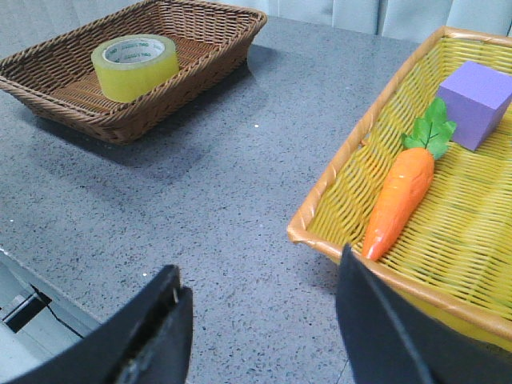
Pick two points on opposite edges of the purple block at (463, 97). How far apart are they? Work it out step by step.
Physical size ≈ 7.3 cm
Opposite edges: (440, 85), (500, 118)
Apparent size = sqrt((500 - 440)^2 + (118 - 85)^2) = 68 px
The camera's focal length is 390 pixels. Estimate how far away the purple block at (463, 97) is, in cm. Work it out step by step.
Distance = focal length * physical size / apparent size = 390 * 7.3 / 68 = 41.9 cm
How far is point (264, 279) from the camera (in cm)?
33.3
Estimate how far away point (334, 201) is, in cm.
32.5
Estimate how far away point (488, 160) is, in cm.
42.0
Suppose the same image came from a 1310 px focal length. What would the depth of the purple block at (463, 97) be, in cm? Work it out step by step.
Distance = focal length * physical size / apparent size = 1310 * 7.3 / 68 = 140.6 cm
